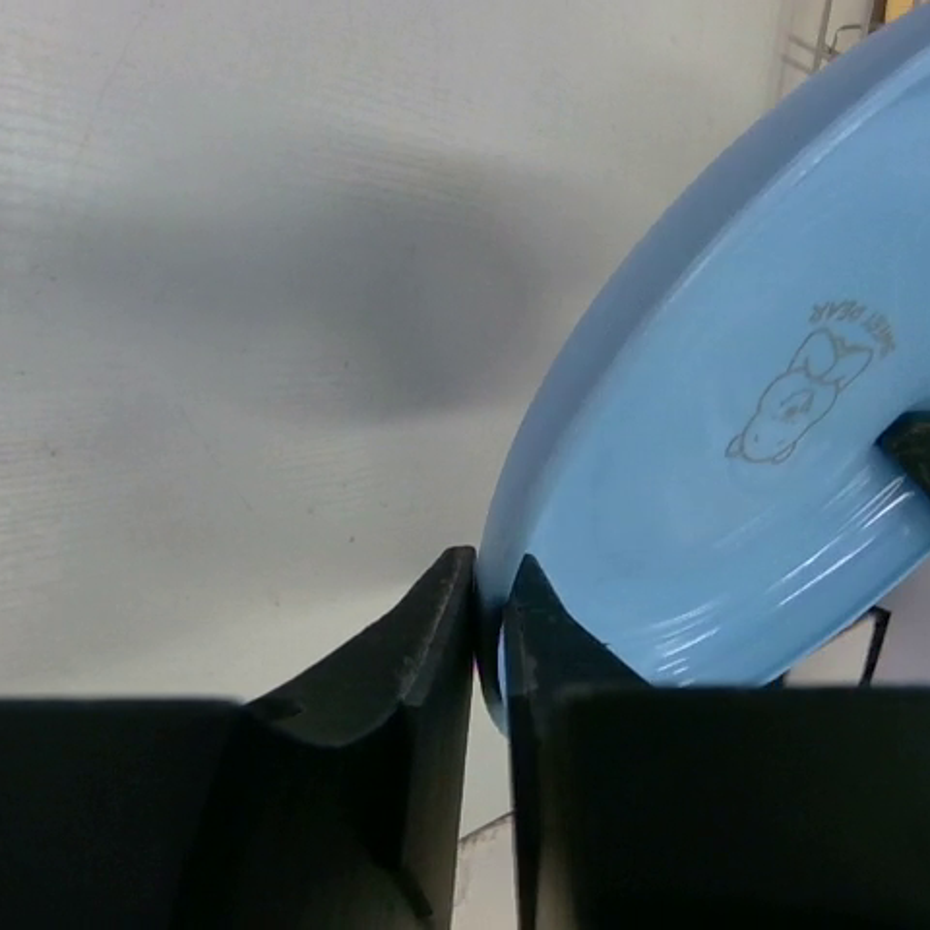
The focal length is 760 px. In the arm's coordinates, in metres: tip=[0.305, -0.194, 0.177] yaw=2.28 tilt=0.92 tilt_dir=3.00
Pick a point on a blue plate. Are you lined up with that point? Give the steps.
Blue plate: at (921, 237)
Going straight down, the gripper lands at: (177, 418)
Offset right in the image: about 0.088 m
Offset up in the image: about 0.061 m
Image right, in the arm's axes = (cos(yaw), sin(yaw)) = (cos(2.28), sin(2.28)) = (-0.651, 0.759)
Image up, in the arm's axes = (-sin(yaw), cos(yaw)) = (-0.759, -0.651)
Move = offset right * image right + offset up * image up = 0.088 * (-0.651, 0.759) + 0.061 * (-0.759, -0.651) = (-0.104, 0.027) m
Target = tip + move = (0.305, -0.194) + (-0.104, 0.027) = (0.201, -0.167) m
Length of the move = sqrt((-0.104)^2 + 0.027^2) = 0.107 m
Lined up (within 0.02 m)? 0.107 >= 0.02, so no
